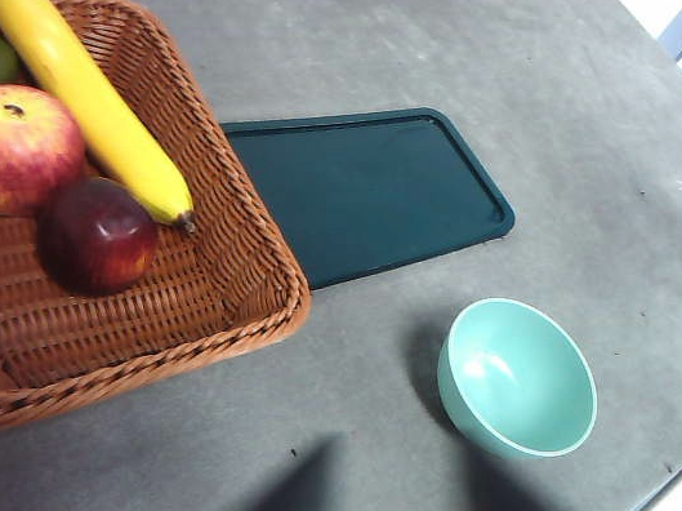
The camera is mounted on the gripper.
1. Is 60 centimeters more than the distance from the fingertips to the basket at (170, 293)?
yes
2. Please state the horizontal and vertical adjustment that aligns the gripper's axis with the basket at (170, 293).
left by 14.8 centimeters / down by 5.4 centimeters
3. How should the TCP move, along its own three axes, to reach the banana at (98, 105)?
left by 19.3 centimeters / up by 6.0 centimeters / forward by 29.4 centimeters
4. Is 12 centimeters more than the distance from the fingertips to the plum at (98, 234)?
no
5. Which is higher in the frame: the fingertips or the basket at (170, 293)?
the basket at (170, 293)
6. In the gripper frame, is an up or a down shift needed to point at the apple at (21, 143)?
up
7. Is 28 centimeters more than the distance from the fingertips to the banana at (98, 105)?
no
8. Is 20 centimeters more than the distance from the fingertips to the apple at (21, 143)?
no
